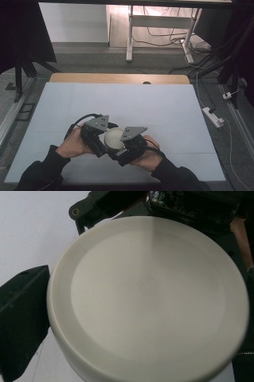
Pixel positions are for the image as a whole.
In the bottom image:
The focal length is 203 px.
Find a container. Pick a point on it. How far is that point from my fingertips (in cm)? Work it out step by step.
Where the fingertips would meet: at (143, 285), depth ≈ 10.8 cm
Container: at (147, 304), depth ≈ 7.7 cm
Ahead = object depth - fingertip depth = 7.7 - 10.8 = -3.1 cm
Right of the fingertips ≈ 0.0 cm
Down from the fingertips ≈ 0.8 cm
Distance = √(ahead² + right² + down²) = √((-3.1)² + 0.0² + 0.8²) = 3.2 cm
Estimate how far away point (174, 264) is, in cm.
8.6
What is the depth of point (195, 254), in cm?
8.9
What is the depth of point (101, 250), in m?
0.09
